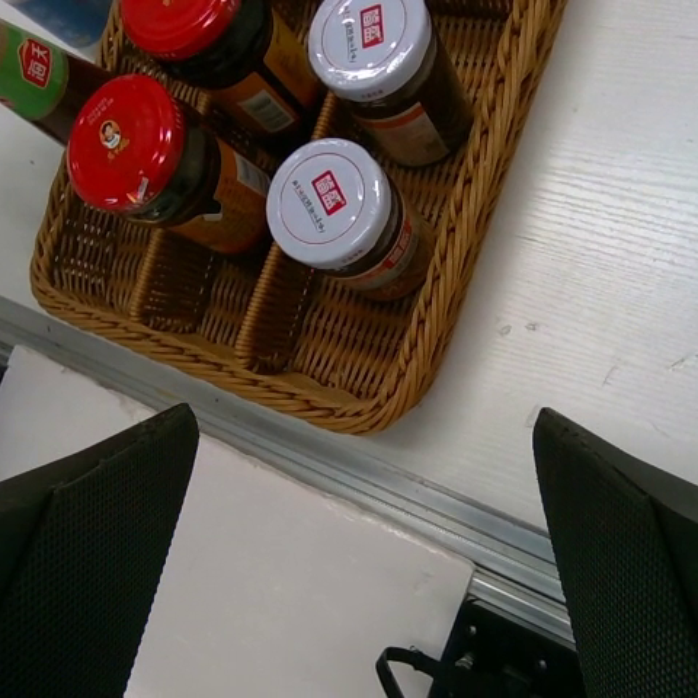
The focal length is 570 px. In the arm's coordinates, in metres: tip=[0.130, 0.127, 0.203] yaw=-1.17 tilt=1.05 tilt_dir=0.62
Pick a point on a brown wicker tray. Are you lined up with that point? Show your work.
Brown wicker tray: pixel (262, 327)
Going straight down, the gripper lands at: (497, 424)
Gap right in the picture ≈ -0.125 m
Gap up in the picture ≈ 0.054 m
Picture right, in the arm's axes = (cos(yaw), sin(yaw)) = (cos(-1.17), sin(-1.17)) = (0.390, -0.921)
Picture up, in the arm's axes = (-sin(yaw), cos(yaw)) = (0.921, 0.390)
Move = gap right × picture right + gap up × picture up = -0.125 × (0.390, -0.921) + 0.054 × (0.921, 0.390) = (0.001, 0.136) m
New position = tip + move = (0.130, 0.127) + (0.001, 0.136) = (0.131, 0.263) m
Distance to move = √(0.001² + 0.136²) = 0.136 m
Lined up (within 0.02 m)? 0.136 ≥ 0.02, so no
